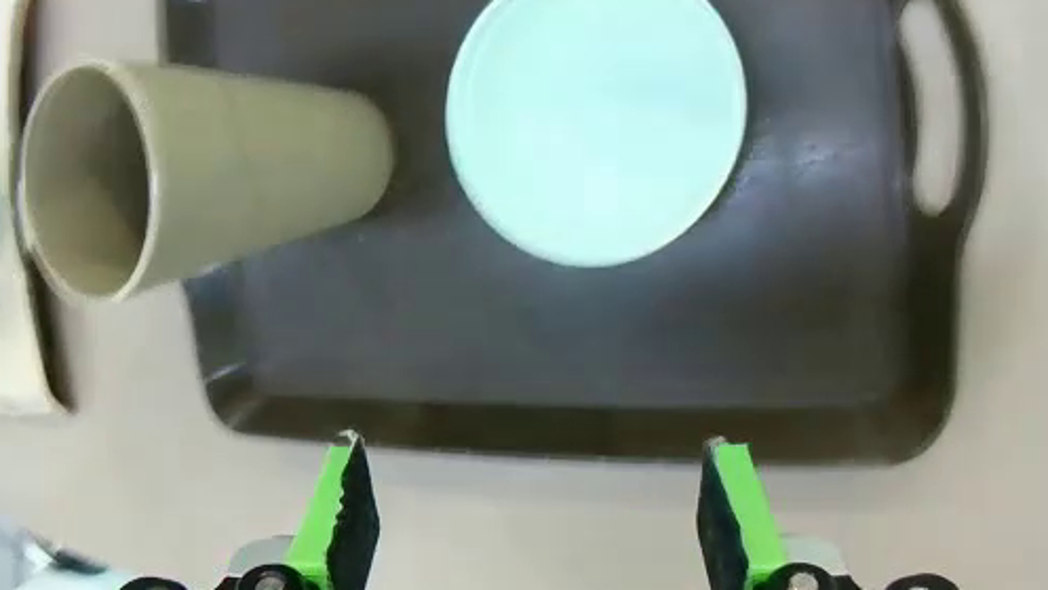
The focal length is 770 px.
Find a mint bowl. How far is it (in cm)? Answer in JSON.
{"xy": [599, 108], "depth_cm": 31.9}
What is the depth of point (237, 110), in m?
0.264
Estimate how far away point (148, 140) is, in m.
0.219
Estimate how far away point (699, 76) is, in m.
0.290
